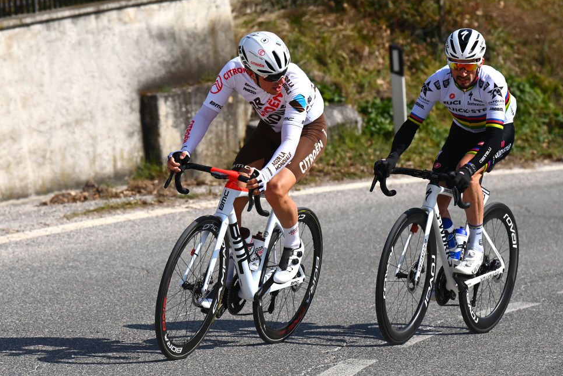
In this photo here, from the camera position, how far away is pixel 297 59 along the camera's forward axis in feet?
82.4

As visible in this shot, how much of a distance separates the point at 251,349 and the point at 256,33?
2.12 meters

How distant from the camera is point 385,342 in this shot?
10344 mm

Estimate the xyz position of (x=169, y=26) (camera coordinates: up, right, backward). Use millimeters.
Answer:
(2187, -1524, -20437)

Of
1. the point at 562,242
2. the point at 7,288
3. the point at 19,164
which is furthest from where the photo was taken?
the point at 19,164

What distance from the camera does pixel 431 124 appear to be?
24612 mm

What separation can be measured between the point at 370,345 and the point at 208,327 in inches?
47.1

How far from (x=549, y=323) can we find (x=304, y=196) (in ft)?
24.8

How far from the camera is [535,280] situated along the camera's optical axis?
1299 cm

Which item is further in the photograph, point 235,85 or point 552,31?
point 552,31

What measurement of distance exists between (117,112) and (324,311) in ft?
28.4

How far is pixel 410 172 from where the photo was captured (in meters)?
9.66

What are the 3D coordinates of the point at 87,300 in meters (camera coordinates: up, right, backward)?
(-0.88, -1.51, -11.72)

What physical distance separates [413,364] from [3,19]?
31.3 feet

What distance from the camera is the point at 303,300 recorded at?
35.7 feet

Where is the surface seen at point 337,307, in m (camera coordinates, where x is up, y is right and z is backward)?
(-0.93, 0.43, -11.70)

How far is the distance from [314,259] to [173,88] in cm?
970

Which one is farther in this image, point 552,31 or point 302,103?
point 552,31

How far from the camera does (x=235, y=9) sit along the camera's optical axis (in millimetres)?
27673

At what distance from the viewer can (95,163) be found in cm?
1940

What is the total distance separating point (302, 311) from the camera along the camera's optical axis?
1079cm

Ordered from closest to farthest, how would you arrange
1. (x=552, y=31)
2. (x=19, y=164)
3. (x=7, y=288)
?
(x=7, y=288), (x=19, y=164), (x=552, y=31)

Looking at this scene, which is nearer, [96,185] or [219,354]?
[219,354]
